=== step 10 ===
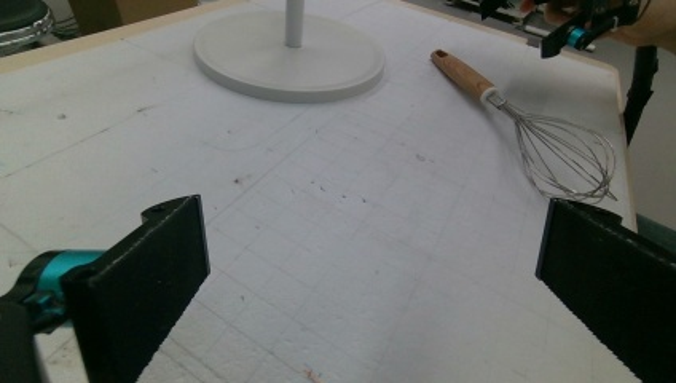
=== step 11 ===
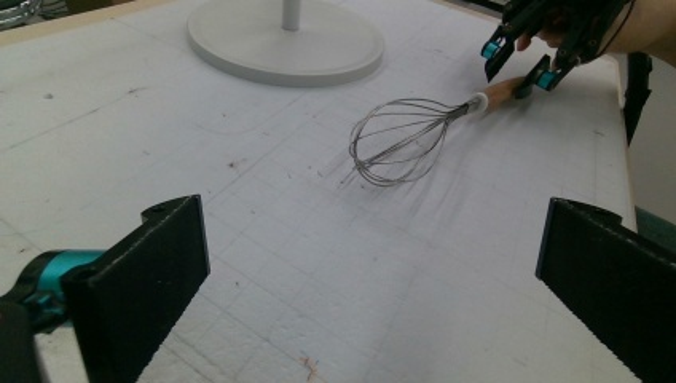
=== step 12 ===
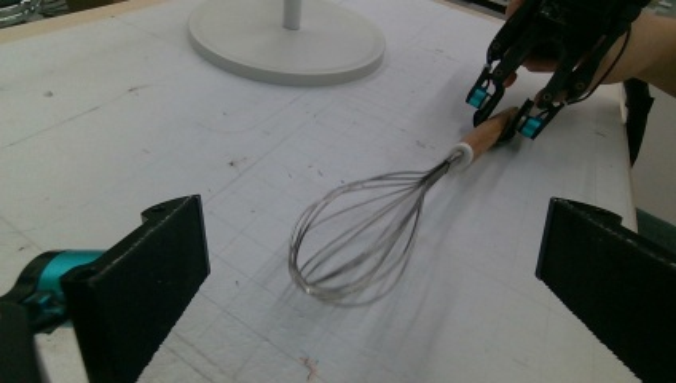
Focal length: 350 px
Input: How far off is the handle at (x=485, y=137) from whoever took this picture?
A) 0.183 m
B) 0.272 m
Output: B)
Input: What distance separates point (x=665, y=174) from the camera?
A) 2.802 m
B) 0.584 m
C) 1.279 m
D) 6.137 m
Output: C)
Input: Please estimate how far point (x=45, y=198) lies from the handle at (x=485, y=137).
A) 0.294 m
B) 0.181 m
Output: A)
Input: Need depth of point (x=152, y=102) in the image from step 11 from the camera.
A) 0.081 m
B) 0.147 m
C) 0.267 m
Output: C)
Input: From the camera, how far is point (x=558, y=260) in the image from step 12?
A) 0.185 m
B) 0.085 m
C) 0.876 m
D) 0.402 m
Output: B)
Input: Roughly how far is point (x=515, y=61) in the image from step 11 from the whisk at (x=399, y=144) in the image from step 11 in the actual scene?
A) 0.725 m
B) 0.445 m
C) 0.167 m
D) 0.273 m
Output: D)
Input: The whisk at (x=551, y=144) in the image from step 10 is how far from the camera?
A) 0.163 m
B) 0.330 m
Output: B)
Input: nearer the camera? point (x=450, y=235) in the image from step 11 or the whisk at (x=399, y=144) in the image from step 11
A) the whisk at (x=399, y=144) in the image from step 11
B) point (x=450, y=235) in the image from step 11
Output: B)
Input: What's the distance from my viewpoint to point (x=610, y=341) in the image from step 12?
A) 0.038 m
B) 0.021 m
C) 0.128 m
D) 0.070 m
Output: D)
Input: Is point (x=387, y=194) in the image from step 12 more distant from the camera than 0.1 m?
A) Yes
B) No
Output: A)
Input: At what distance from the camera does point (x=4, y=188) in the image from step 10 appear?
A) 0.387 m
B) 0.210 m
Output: B)
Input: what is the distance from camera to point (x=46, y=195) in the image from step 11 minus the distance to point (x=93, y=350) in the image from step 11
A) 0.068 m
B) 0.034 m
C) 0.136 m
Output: C)
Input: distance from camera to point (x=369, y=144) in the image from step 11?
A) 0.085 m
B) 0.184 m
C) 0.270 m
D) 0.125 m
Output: C)
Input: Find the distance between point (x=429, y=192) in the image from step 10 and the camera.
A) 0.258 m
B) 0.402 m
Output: A)
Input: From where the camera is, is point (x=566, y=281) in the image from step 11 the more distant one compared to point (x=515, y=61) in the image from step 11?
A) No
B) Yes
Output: A)
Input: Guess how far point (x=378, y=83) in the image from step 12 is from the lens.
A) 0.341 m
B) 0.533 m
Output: A)
